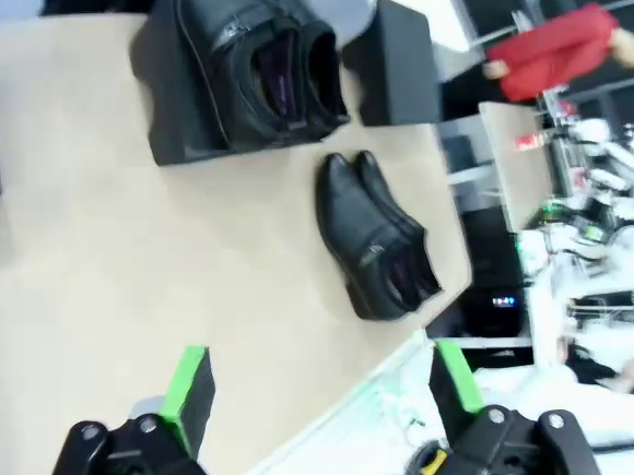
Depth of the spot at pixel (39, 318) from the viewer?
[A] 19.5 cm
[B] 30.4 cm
[B] 30.4 cm
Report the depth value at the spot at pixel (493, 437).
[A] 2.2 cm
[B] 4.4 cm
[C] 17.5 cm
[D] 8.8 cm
[D] 8.8 cm
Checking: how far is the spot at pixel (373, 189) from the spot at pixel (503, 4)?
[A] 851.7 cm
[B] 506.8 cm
[B] 506.8 cm
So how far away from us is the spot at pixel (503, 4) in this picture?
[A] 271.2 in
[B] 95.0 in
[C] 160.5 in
[C] 160.5 in
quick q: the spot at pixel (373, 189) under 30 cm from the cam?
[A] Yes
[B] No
[B] No
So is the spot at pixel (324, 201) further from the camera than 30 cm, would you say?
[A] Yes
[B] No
[A] Yes
